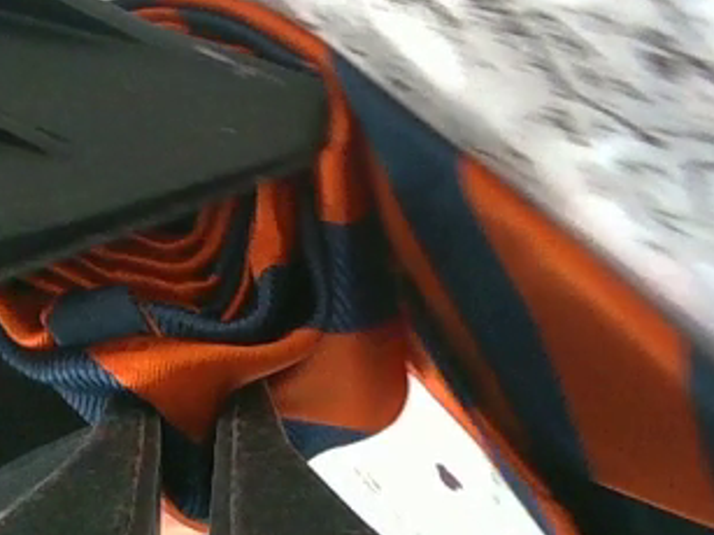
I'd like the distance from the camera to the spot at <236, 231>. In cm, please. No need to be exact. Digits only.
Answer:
14
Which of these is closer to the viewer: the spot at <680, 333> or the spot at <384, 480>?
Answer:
spot at <680, 333>
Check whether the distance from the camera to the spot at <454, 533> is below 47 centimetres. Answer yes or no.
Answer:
Yes
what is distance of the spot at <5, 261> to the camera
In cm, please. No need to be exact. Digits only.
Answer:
11
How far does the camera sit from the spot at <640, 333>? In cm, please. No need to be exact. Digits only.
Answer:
10
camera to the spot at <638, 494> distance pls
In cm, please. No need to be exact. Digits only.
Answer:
12
